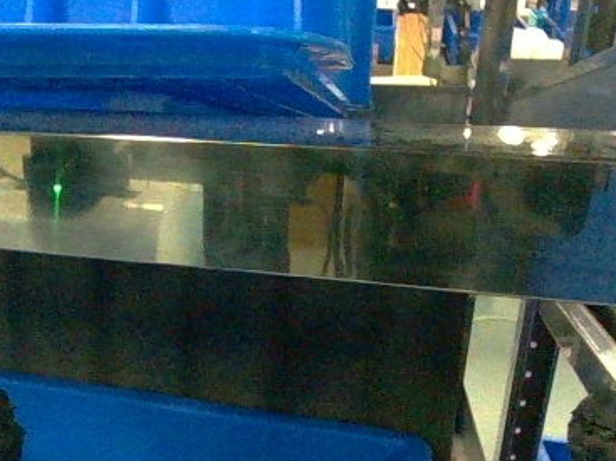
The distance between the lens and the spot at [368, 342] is 0.474 m.
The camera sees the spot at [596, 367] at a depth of 0.601 m.
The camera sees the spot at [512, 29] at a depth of 0.908 m.
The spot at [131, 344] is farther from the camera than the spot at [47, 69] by 0.331 m.
